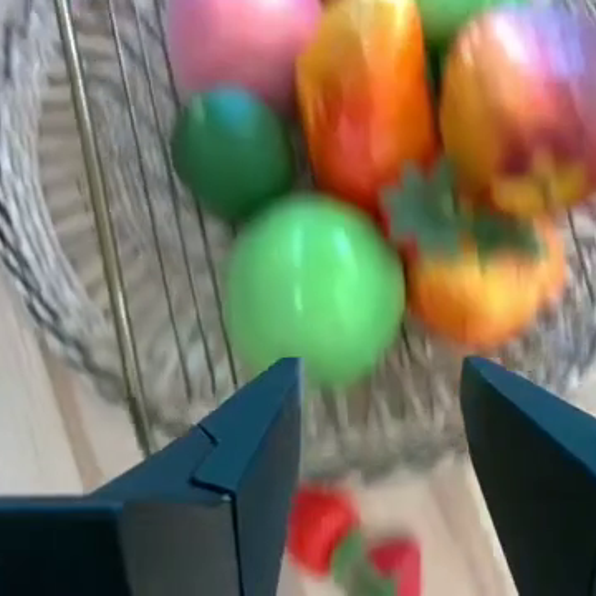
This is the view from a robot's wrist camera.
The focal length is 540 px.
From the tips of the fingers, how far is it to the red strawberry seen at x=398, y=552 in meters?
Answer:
0.201 metres.
